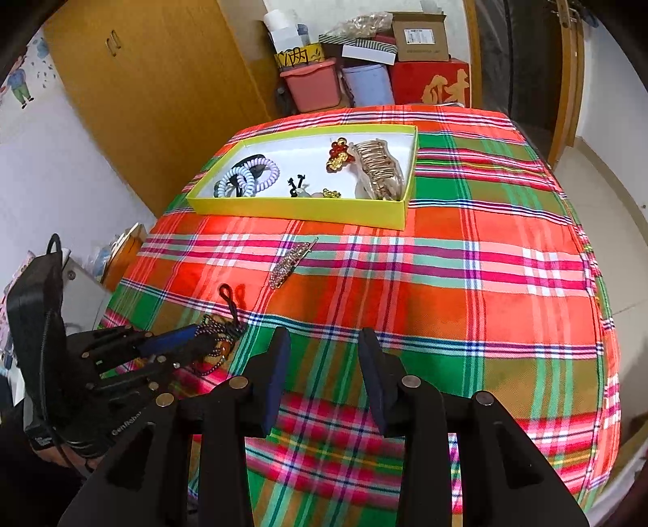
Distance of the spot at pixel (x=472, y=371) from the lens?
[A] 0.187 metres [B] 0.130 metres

B

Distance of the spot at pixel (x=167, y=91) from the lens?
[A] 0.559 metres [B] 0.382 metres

A

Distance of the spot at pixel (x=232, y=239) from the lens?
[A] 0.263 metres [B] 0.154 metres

A

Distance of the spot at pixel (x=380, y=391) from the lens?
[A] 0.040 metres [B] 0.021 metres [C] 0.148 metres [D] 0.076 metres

D

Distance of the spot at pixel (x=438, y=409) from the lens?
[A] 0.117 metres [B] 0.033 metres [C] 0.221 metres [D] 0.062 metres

D

